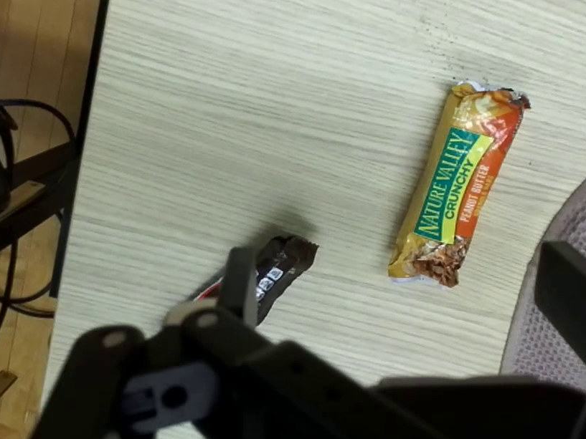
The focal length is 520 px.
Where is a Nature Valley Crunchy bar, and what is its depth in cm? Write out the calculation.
Pixel: (483, 109)
Edges: (415, 280), (493, 89)
Size in the image = sqrt((493 - 415)^2 + (280 - 89)^2) = 206 px
Physical size ≈ 12.2 cm
Distance from the camera = focal length * physical size / size in the image = 520 * 12.2 / 206 = 30.8 cm
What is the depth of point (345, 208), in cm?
33.3
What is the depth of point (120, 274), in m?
0.34
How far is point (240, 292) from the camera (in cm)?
12.9
